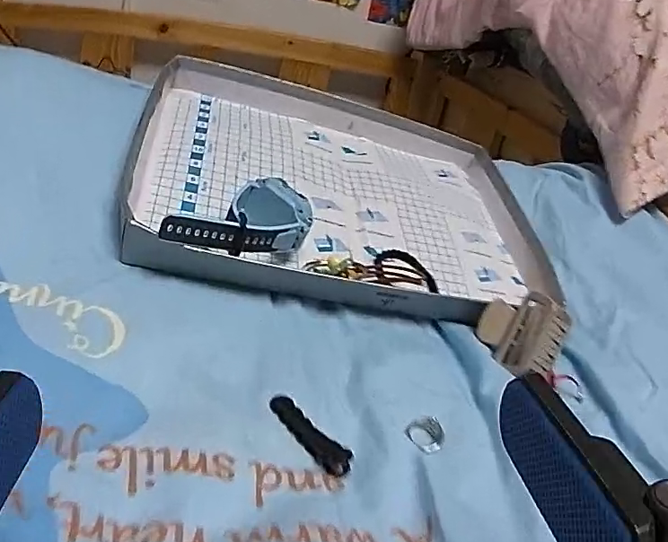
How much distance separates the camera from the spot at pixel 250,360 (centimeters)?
Approx. 31.1 cm.
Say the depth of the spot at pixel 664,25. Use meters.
Approx. 0.583 m.
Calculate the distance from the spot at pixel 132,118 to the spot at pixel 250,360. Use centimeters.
Approx. 23.5 cm.
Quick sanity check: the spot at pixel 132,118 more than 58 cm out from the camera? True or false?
False.
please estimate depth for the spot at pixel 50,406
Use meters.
Approx. 0.226 m.
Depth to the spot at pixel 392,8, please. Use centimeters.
Approx. 120.2 cm.
